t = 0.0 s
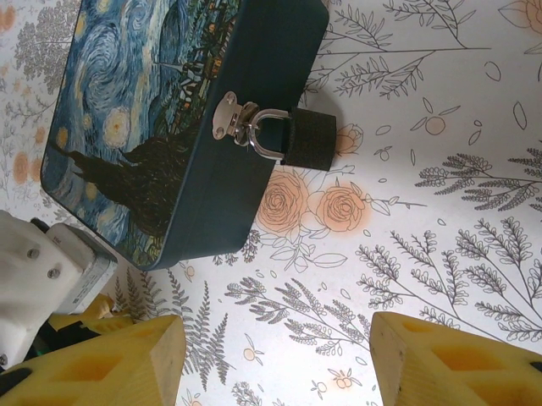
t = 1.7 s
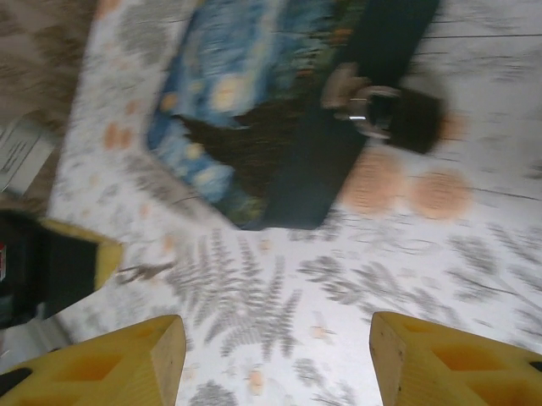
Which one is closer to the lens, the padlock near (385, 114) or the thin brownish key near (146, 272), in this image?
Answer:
The padlock.
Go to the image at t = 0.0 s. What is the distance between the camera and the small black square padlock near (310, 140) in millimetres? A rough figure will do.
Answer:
179 millimetres.
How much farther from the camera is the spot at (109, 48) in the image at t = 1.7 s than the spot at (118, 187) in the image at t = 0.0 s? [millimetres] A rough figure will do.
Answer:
286 millimetres.
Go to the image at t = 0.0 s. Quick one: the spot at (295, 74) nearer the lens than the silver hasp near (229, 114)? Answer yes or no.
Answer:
No.
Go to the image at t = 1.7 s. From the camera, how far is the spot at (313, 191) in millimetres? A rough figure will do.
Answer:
190 millimetres.
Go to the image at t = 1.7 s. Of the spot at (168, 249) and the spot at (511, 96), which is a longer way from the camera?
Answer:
The spot at (168, 249).
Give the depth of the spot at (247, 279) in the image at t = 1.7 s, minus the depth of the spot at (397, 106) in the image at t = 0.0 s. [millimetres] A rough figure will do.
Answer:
86 millimetres.
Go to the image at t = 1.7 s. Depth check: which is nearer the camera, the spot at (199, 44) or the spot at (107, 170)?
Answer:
The spot at (199, 44).
